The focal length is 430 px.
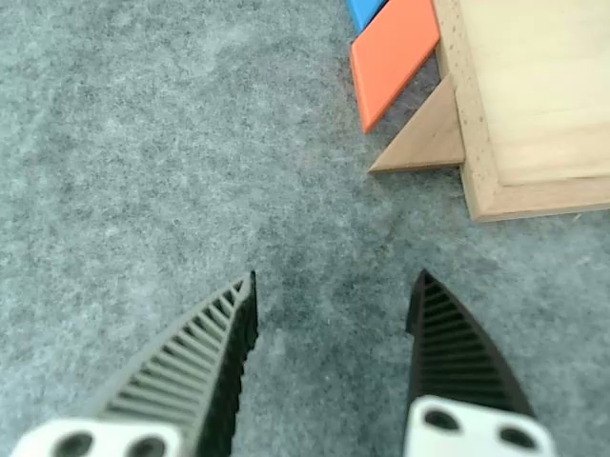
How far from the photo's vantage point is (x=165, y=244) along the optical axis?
0.454ft

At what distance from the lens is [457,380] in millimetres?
87

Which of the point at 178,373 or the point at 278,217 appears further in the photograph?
the point at 278,217

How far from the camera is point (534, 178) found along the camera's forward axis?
142 millimetres

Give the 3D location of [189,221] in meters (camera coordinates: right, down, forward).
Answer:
(-0.034, -0.001, 0.141)

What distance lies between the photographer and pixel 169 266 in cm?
13.7

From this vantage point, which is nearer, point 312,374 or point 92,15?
point 312,374

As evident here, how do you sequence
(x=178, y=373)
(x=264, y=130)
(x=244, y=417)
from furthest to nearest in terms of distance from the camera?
1. (x=264, y=130)
2. (x=244, y=417)
3. (x=178, y=373)

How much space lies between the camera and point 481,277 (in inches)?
5.44

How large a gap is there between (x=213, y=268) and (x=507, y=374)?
0.086m

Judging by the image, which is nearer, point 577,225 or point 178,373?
point 178,373

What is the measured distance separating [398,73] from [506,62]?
3.8 centimetres

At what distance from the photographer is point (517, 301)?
0.137 meters

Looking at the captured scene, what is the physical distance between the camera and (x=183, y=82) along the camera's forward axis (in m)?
0.154

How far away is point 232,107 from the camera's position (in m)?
0.152

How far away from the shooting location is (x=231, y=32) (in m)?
0.160

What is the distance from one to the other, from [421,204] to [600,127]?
0.067 m

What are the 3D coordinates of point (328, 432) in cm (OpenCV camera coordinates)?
(1.0, 6.1, 12.7)

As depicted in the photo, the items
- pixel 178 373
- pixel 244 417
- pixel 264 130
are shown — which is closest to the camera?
pixel 178 373

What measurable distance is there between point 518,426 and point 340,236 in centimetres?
7.7

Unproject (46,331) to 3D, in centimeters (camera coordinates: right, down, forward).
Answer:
(-7.5, 3.3, 13.1)

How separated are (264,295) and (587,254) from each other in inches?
4.12

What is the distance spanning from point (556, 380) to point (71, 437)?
13.2 cm
